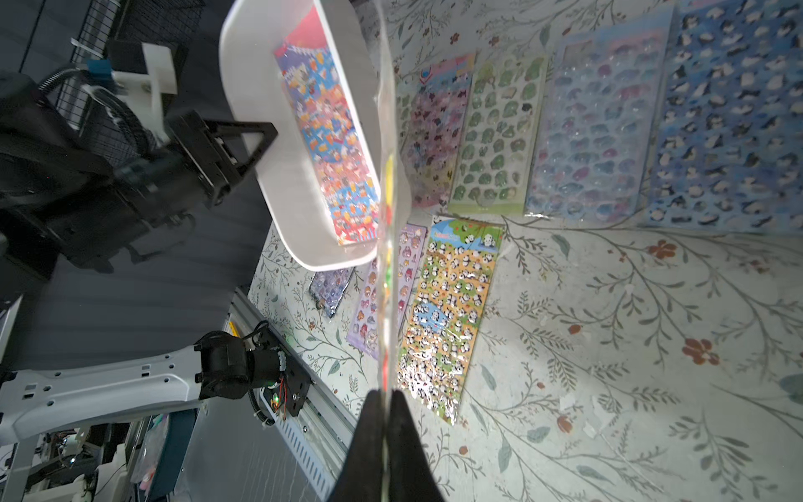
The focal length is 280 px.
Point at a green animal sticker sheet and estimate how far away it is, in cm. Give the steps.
Pixel: (503, 112)
Edge pixels: (485, 212), (513, 56)
Apparent size = sqrt((513 - 485)^2 + (212 - 56)^2) = 158 px
Physical size ≈ 19.6 cm
Distance = focal length * physical size / apparent size = 280 * 19.6 / 158 = 34.7 cm
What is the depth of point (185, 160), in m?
0.252
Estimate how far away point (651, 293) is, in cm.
23.6
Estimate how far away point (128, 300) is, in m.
0.605
